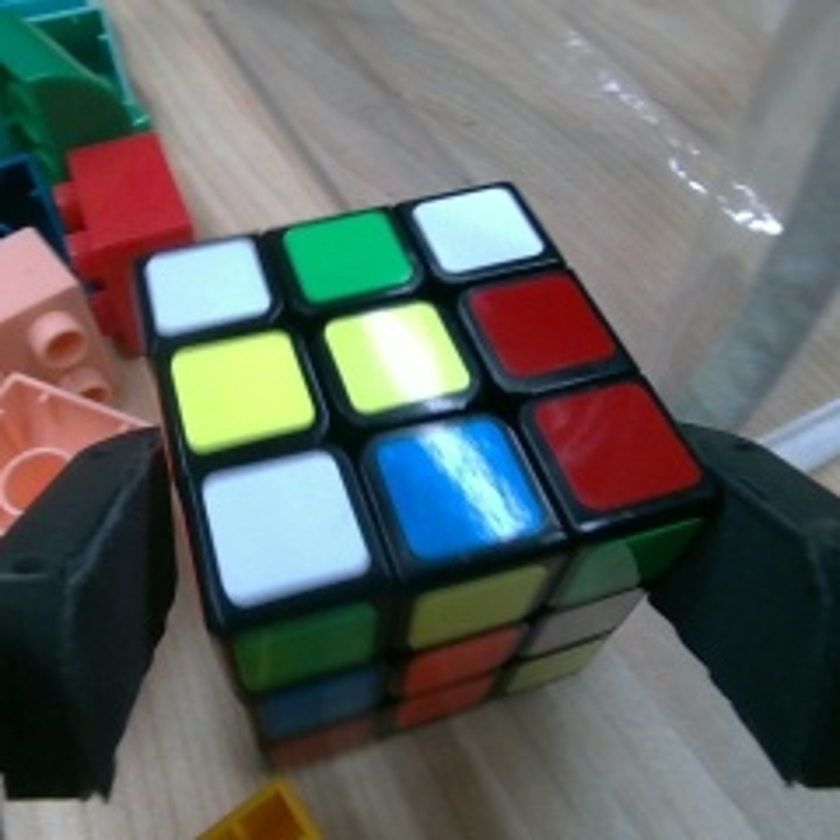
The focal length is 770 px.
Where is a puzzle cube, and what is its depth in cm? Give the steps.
Location: (446, 484)
Endpoints: (186, 516), (661, 411)
Apparent span = √((661 - 186)² + (516 - 411)²) = 486 px
True span ≈ 5.0 cm
Distance from the camera = focal length × true span / apparent span = 770 × 5.0 / 486 = 7.9 cm
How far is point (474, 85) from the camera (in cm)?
22.1
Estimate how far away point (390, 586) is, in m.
0.067
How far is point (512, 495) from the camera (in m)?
0.073
